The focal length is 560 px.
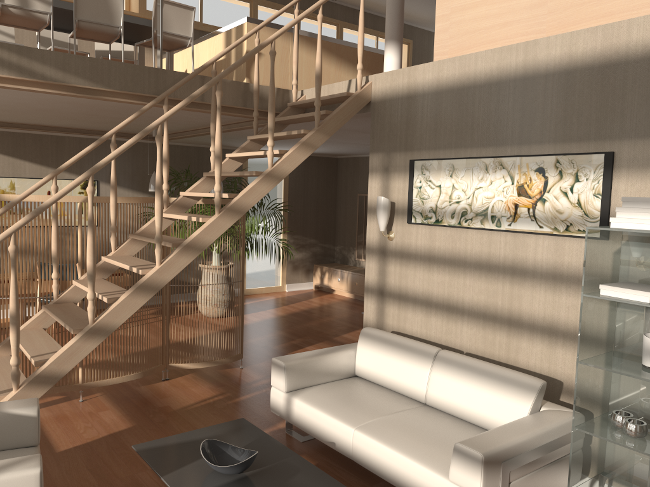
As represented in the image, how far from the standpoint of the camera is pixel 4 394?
3.26 metres

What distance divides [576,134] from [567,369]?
1.39 metres

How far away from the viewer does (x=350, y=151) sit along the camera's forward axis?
8933 mm

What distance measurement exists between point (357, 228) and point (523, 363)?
641 centimetres

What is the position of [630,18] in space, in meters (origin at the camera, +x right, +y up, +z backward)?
(1.74, 1.28, -3.20)

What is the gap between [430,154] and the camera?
4.15 metres

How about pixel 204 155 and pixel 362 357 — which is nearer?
pixel 362 357

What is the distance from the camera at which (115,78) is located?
14.5 feet

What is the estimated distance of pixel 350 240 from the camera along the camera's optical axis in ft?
33.0

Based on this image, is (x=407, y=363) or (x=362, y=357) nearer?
(x=407, y=363)

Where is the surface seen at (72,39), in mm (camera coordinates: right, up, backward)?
(-2846, 2296, -6332)

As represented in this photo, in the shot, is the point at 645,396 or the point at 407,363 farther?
the point at 407,363

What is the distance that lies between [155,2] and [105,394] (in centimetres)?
356

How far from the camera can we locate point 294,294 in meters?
9.53

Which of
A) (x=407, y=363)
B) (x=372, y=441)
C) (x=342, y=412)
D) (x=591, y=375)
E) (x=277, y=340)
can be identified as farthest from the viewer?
(x=277, y=340)

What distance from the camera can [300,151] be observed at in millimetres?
4252

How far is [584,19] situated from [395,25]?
308 centimetres

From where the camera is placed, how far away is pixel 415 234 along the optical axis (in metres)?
4.30

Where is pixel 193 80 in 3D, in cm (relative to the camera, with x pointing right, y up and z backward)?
(-112, 139, -480)

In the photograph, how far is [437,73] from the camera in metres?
4.08

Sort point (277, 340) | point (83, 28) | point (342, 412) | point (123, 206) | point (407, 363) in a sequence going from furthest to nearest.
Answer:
1. point (277, 340)
2. point (83, 28)
3. point (123, 206)
4. point (407, 363)
5. point (342, 412)

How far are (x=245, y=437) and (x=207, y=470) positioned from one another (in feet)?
1.37

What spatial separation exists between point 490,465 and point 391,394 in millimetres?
1231
